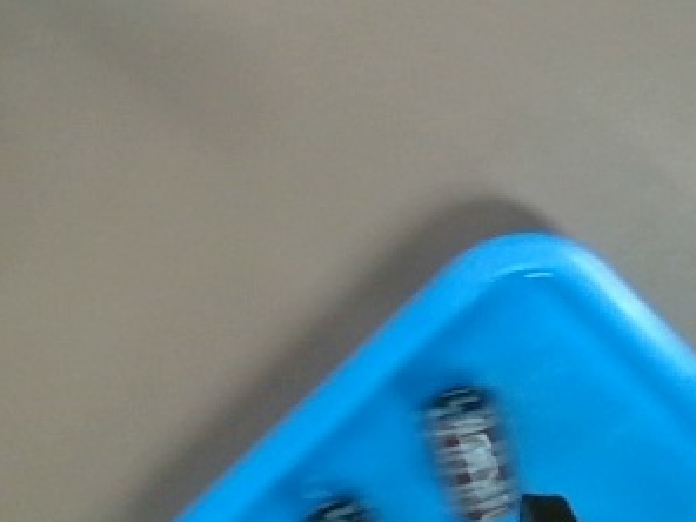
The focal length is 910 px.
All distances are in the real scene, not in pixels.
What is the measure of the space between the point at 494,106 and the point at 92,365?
195 millimetres

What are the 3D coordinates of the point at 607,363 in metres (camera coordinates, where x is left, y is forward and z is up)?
(-0.104, 0.373, -0.041)

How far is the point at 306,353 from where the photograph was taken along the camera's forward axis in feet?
1.23

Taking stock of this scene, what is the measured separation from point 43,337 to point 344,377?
13.0cm

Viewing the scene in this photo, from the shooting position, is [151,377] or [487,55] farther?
[151,377]

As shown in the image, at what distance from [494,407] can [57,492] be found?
190 millimetres

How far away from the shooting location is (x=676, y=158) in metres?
0.35

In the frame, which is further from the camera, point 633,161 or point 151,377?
point 151,377

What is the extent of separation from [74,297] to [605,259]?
0.21m

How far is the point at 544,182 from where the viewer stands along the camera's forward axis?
0.36 meters

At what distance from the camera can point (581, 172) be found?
13.96 inches

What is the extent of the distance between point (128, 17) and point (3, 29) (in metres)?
0.05

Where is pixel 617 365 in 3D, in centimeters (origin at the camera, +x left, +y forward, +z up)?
(-10.7, 37.3, -4.1)

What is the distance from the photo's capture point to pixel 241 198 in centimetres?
36.0

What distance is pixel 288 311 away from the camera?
372 millimetres

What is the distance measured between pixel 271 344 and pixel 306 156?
0.259ft

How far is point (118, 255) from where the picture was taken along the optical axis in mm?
367

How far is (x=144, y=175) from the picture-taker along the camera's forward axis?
14.11 inches

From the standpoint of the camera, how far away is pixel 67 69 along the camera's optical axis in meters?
0.35

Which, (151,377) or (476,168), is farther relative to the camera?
(151,377)

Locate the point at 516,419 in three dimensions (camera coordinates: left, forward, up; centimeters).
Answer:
(-6.8, 38.0, -6.4)
